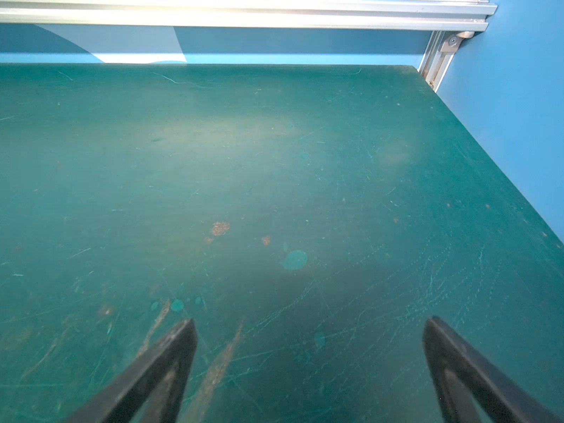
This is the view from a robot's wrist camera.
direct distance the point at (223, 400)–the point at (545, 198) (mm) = 349
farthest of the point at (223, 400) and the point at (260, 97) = point at (260, 97)
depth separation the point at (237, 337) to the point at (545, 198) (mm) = 69
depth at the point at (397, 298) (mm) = 170
